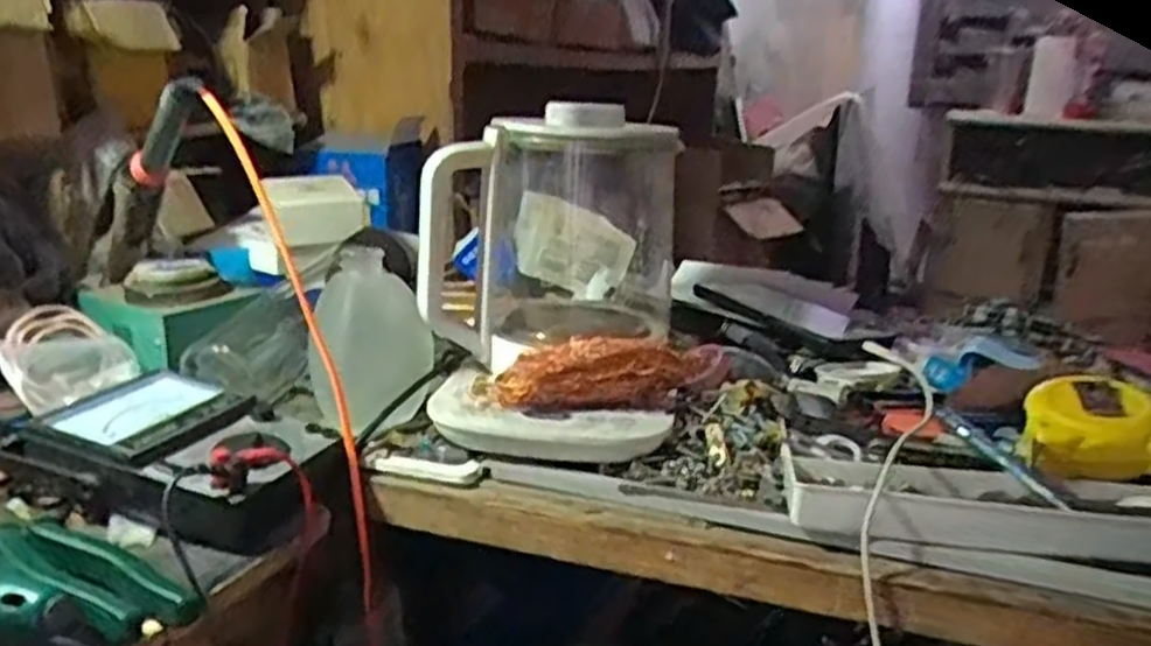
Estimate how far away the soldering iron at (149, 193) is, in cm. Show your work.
Opposite edges: (185, 76), (109, 283)
Actual span parallel to the image plane ≈ 16.6 cm
Span in the image = sqrt((185 - 109)^2 + (283 - 76)^2) = 221 px
Focal length ≈ 910 px
Depth = focal length * actual span / span in the image = 910 * 16.6 / 221 = 68.4 cm
